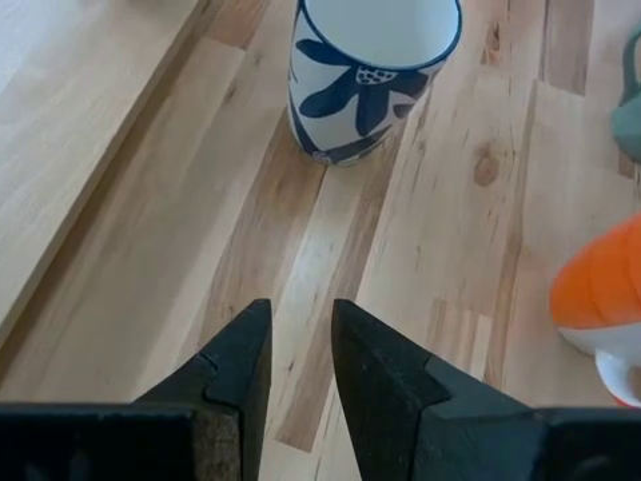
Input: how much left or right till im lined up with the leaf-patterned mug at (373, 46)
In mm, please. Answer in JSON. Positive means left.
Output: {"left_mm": -40}
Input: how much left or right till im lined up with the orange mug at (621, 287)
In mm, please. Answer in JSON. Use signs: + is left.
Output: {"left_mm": -167}
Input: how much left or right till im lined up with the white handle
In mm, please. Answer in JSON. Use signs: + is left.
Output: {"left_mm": -177}
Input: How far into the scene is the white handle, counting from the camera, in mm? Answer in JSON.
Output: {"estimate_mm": 232}
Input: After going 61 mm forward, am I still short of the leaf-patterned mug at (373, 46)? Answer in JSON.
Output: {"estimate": true}
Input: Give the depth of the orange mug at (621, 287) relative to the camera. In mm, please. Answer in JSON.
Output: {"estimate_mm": 215}
